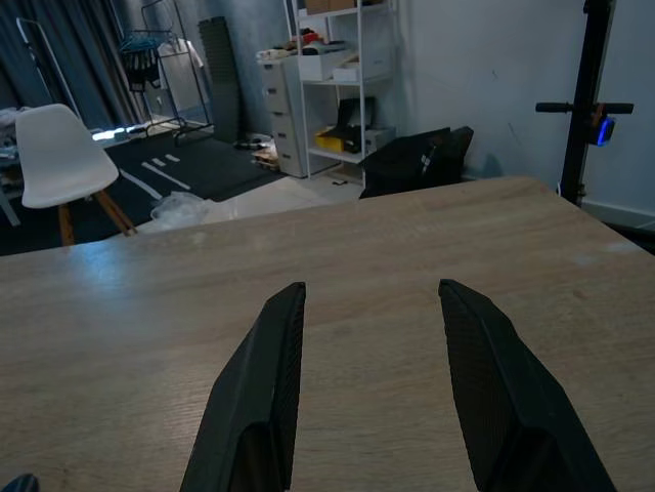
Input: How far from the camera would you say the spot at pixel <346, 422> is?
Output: 25.3cm
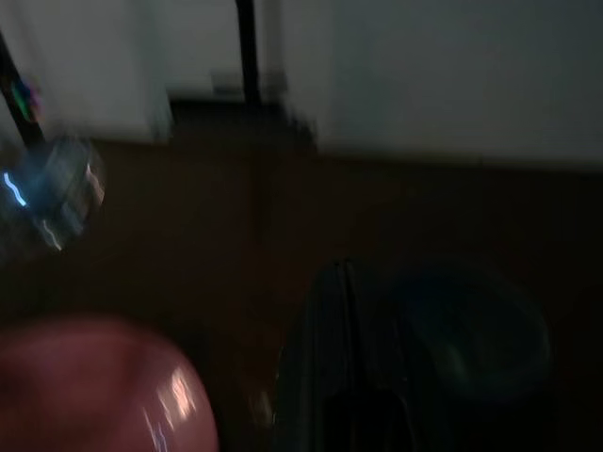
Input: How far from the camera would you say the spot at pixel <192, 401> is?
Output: 23.7cm
